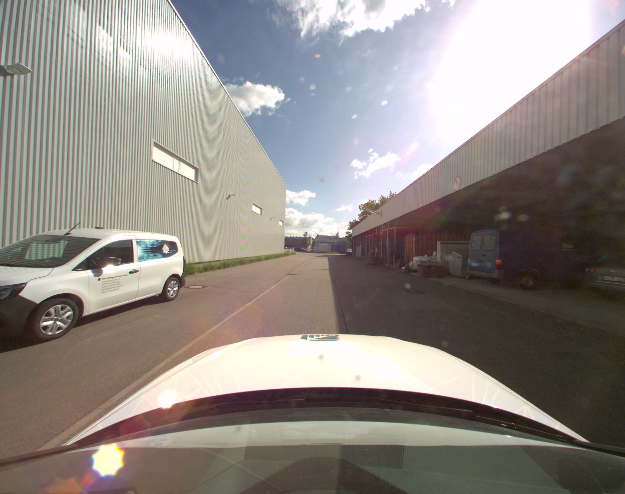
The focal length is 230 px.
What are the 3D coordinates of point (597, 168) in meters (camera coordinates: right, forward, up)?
(11.71, 9.76, 3.16)

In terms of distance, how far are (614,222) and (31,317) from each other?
27674 millimetres

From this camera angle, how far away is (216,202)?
1890 centimetres

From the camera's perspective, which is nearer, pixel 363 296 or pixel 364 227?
pixel 363 296

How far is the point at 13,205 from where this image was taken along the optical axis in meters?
6.66

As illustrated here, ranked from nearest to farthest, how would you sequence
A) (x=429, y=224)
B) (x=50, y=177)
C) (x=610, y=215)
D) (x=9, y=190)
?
(x=9, y=190) → (x=50, y=177) → (x=610, y=215) → (x=429, y=224)

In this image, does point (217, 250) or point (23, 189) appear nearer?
point (23, 189)

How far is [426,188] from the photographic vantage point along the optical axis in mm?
12651

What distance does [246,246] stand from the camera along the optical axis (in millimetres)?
26305

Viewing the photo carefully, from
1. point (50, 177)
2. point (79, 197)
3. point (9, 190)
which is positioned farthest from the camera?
point (79, 197)

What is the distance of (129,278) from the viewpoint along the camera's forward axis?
491cm

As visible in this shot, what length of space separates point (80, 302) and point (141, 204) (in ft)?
29.3

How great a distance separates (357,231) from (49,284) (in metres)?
39.2

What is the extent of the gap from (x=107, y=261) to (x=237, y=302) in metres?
3.06

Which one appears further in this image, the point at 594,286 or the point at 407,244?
the point at 407,244

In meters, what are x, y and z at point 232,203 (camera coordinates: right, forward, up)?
(-7.94, 22.07, 3.87)

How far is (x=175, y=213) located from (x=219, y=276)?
17.7 ft

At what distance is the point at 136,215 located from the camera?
1095cm

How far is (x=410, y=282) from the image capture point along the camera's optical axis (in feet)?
35.4

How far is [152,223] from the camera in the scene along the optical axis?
12.0m

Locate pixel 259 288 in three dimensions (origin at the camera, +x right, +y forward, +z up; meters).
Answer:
(-2.24, 9.05, -1.62)

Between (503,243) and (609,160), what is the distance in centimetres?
563

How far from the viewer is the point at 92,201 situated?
8894mm
